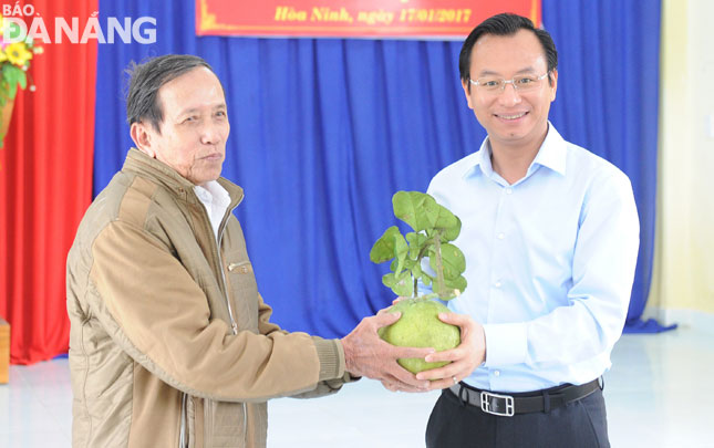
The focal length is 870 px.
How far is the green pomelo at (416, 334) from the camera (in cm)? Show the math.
Edges: (380, 335), (460, 335)
Actual size ≈ 13.6 cm
Size in pixels = 460 − 380 = 80 px
Depth = focal length × actual size / size in pixels = 870 × 13.6 / 80 = 147.9 cm
